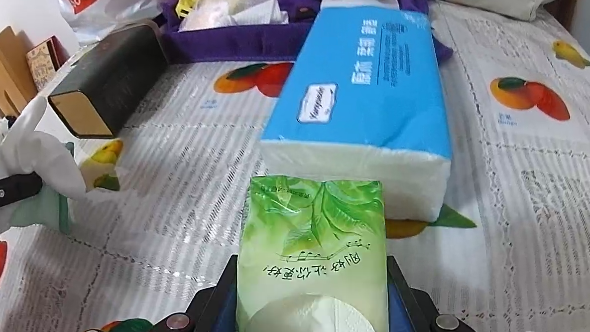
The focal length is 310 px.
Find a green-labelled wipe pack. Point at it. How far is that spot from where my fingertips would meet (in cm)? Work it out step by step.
Where the fingertips would meet: pixel (315, 269), depth ≈ 12.9 cm
Green-labelled wipe pack: pixel (312, 314), depth ≈ 9.2 cm
Ahead = object depth − fingertip depth = 9.2 − 12.9 = -3.7 cm
Right of the fingertips ≈ -0.1 cm
Down from the fingertips ≈ 0.5 cm
Total distance = √(ahead² + right² + down²) = √((-3.7)² + (-0.1)² + 0.5²) = 3.7 cm
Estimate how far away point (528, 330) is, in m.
0.114
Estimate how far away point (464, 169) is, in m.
0.178
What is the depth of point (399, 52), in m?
0.160
